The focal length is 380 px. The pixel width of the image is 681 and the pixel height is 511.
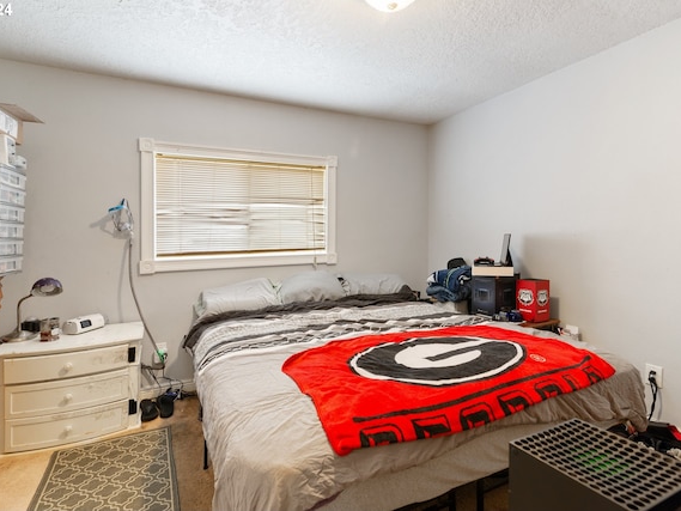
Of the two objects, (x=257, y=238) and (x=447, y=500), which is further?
(x=257, y=238)

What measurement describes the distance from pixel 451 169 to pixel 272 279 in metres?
2.14

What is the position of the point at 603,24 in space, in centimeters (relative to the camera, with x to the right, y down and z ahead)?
(155, -136, 221)

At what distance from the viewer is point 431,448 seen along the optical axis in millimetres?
1250

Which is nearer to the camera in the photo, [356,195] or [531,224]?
[531,224]

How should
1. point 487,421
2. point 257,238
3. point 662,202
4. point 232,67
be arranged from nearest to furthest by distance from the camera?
point 487,421, point 662,202, point 232,67, point 257,238

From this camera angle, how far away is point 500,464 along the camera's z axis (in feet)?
4.62

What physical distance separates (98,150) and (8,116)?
2.03 ft

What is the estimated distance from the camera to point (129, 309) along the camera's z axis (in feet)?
9.57

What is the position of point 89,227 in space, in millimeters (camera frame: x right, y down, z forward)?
(-1872, -206, 2799)

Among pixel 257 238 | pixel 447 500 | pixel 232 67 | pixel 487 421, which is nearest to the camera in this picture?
pixel 487 421

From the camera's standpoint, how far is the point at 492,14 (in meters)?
2.09

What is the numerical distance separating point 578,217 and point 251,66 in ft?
8.54

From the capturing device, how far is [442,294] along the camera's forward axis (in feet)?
10.8

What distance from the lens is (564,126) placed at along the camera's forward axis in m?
2.80

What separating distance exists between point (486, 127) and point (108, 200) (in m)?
3.26

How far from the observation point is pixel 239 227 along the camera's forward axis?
3.36 m

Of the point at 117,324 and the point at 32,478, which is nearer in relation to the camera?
the point at 32,478

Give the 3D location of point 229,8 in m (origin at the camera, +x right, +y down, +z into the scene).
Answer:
(-0.60, -1.34, 2.04)

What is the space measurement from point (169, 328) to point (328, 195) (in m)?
1.84

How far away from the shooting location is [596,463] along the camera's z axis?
2.26ft

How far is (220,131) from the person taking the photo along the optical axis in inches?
126

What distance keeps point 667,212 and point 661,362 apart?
91cm
